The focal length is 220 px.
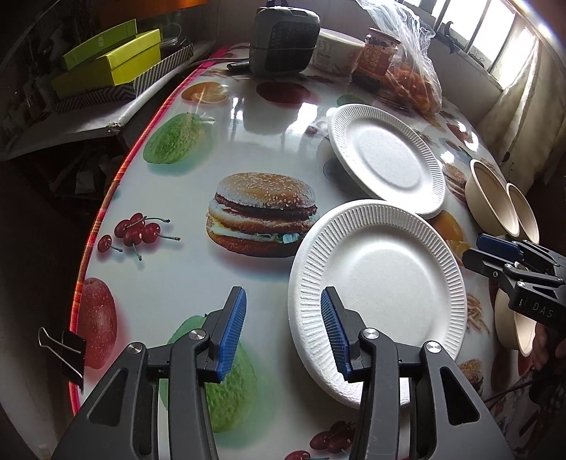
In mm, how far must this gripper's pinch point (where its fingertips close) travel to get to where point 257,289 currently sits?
29

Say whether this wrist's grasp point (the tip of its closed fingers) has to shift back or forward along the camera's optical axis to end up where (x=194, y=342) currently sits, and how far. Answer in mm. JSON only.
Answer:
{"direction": "back", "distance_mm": 60}

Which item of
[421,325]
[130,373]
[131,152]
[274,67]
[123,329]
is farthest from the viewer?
[274,67]

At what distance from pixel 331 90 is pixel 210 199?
28.8 centimetres

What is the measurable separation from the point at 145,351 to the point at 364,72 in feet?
1.58

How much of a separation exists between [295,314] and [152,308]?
0.10 meters

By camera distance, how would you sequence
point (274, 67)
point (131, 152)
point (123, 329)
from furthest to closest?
point (274, 67) > point (131, 152) > point (123, 329)

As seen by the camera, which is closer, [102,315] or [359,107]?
[102,315]

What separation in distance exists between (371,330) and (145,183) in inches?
8.53

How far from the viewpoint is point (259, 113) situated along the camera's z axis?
240 millimetres

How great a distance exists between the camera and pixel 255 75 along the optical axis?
11.35 inches

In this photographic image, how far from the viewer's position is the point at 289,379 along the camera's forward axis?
0.13 m

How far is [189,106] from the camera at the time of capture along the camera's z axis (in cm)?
23.4

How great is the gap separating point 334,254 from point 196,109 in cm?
24.5

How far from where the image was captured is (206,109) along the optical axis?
23.3 cm

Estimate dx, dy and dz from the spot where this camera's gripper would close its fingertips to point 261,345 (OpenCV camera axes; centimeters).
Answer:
(-1.3, 4.0, 0.7)

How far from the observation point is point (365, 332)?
7.5 centimetres

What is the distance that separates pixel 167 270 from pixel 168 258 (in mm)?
10

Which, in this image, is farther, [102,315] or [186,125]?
[186,125]

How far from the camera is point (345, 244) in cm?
16.3

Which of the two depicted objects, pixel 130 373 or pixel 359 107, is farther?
pixel 359 107

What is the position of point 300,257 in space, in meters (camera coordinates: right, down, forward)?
(0.012, 0.013, 0.144)

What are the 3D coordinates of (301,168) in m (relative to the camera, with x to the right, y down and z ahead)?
(0.020, -0.068, 0.207)

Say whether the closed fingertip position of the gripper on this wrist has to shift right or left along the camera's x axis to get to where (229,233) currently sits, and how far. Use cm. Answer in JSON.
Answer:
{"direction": "left", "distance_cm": 4.1}

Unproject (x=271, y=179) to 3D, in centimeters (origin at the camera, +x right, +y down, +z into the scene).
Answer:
(-1.0, -5.4, 19.6)

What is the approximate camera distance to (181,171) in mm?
188

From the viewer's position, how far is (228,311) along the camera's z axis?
9.6 cm
